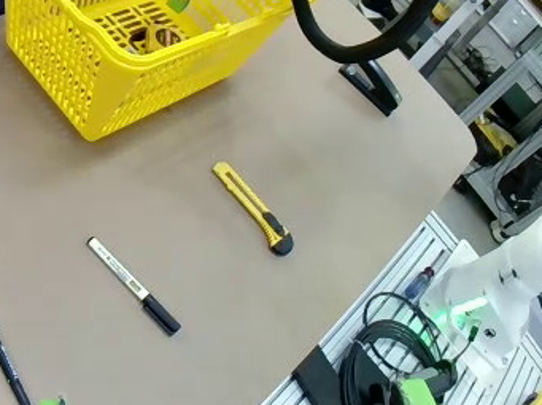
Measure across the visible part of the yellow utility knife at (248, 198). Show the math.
Physical span ≈ 14.5 cm
Opposite edges: (221, 162), (288, 253)
Span in the image = sqrt((288 - 221)^2 + (253 - 162)^2) = 113 px
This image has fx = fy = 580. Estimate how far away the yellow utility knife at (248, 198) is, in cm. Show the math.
Distance from the camera = focal length * physical span / span in the image = 580 * 14.5 / 113 = 74.4 cm
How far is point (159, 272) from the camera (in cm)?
64.1
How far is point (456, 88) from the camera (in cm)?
286.7
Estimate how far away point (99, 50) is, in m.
0.515
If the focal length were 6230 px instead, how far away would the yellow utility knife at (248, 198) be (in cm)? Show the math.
Distance from the camera = focal length * physical span / span in the image = 6230 * 14.5 / 113 = 799.4 cm
